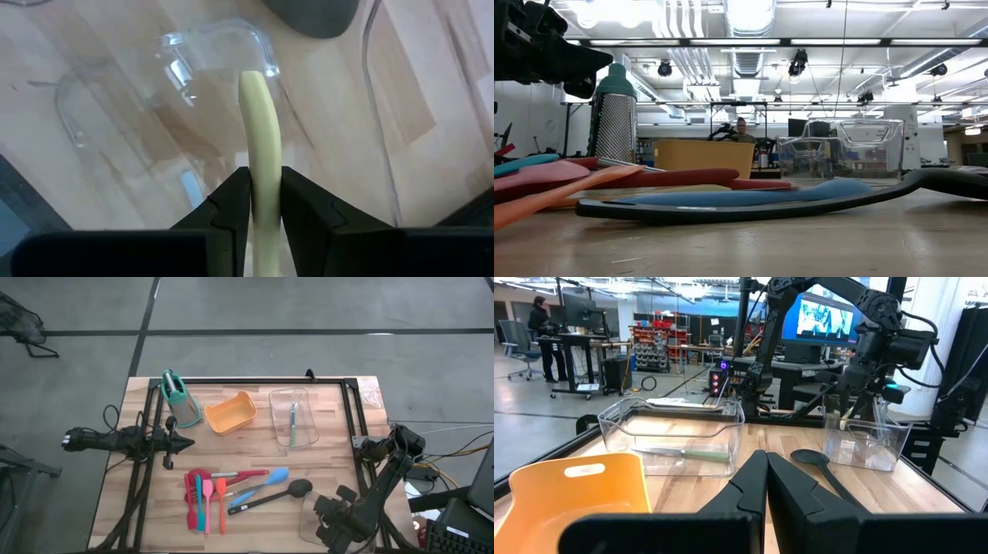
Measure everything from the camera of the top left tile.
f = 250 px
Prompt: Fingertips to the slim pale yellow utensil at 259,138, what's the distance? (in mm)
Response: That's about 27 millimeters.

